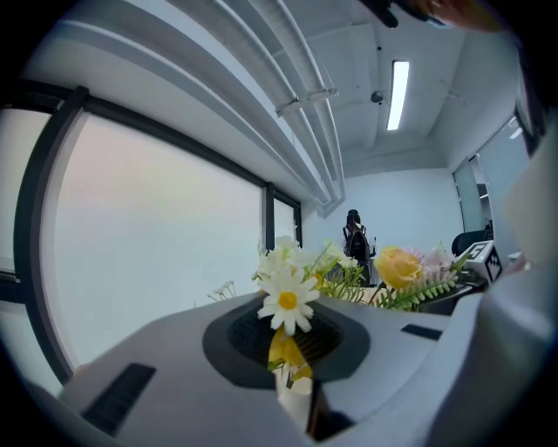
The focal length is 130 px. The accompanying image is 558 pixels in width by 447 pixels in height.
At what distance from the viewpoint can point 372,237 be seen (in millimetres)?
2293

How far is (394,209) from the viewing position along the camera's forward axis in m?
2.194

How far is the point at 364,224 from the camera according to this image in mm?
2453

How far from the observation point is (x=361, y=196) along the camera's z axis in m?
2.552

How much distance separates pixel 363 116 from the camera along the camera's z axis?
5.796 ft

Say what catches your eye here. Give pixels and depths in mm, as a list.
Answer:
- white daisy (288,300): 87 mm

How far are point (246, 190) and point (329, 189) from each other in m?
1.581

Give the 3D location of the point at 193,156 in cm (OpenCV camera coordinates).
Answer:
(-59.1, -46.3, 75.0)

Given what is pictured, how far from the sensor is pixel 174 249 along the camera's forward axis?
2.076ft

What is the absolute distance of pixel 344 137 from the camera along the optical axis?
239.6 centimetres

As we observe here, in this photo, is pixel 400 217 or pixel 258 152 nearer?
pixel 258 152

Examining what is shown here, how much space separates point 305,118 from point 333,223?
2316mm

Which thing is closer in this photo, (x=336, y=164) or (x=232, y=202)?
(x=232, y=202)

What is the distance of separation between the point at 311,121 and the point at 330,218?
199.2 centimetres

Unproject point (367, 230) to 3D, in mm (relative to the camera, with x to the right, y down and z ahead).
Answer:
(1807, 121, 2404)

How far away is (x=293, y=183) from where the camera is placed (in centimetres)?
149.6

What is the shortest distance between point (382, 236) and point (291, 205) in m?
1.969
